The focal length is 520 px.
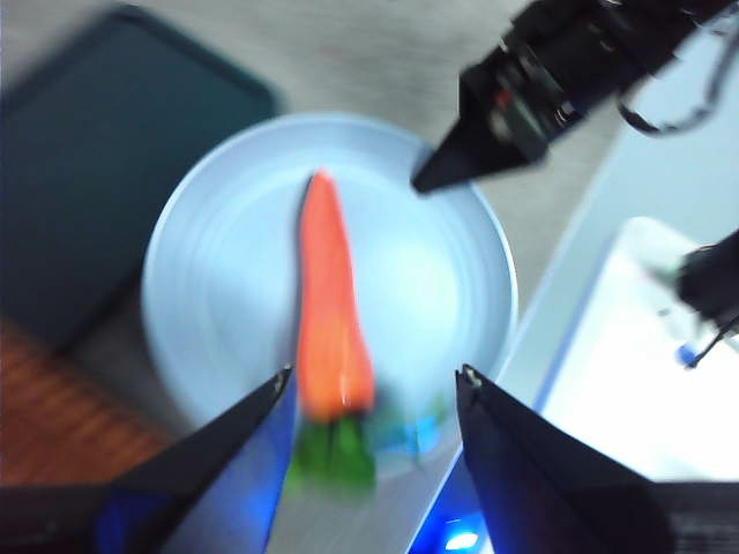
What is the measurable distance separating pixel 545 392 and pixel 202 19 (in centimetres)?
40.1

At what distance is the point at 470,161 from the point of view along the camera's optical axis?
31.2cm

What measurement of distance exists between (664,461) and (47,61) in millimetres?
526

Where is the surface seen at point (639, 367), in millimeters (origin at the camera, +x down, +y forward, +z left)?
(66, 386, -191)

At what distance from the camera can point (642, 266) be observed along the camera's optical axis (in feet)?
1.40

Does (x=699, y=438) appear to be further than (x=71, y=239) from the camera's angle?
Yes

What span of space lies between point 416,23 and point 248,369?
1.190 feet

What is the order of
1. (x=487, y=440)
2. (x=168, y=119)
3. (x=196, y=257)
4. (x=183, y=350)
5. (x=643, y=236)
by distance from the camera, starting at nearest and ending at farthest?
(x=487, y=440)
(x=183, y=350)
(x=196, y=257)
(x=168, y=119)
(x=643, y=236)

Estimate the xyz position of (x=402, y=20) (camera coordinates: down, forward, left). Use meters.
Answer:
(-0.240, 0.490, -0.023)

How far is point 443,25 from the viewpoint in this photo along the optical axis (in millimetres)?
498

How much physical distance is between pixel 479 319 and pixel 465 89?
14.4 centimetres

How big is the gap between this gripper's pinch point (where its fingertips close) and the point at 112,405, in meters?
0.18

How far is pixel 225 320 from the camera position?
31.6 centimetres

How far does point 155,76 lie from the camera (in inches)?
15.86

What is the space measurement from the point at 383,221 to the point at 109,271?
179mm

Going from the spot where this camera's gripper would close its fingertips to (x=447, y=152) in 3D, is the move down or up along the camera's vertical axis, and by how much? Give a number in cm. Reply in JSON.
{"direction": "up", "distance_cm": 10.2}

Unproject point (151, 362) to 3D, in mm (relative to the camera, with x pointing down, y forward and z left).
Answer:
(50, 311, 133)

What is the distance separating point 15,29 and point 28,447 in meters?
0.32

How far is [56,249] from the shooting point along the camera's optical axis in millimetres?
332

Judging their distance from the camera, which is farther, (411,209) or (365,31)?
(365,31)

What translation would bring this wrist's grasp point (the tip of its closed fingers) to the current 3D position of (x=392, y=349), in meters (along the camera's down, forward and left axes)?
(0.017, 0.191, -0.009)

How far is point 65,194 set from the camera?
0.35 meters

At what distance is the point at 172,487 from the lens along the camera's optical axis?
7.7cm

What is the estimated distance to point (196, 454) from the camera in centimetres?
8.8

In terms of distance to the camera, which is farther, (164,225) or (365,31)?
(365,31)

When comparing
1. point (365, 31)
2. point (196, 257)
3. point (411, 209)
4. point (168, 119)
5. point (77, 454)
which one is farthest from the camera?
point (365, 31)

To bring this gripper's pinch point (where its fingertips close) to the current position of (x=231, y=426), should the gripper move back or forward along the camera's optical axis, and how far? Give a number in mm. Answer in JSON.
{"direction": "back", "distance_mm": 35}
